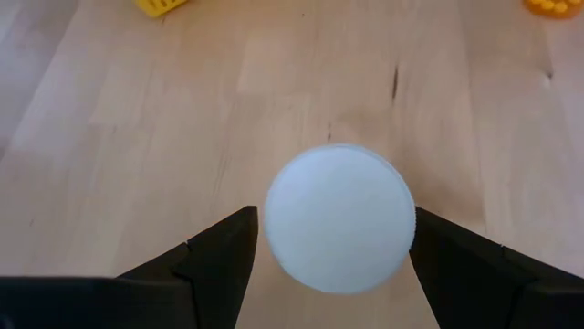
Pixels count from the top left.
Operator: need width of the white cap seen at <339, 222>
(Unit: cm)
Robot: 4.0
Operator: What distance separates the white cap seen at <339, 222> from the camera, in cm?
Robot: 8.1
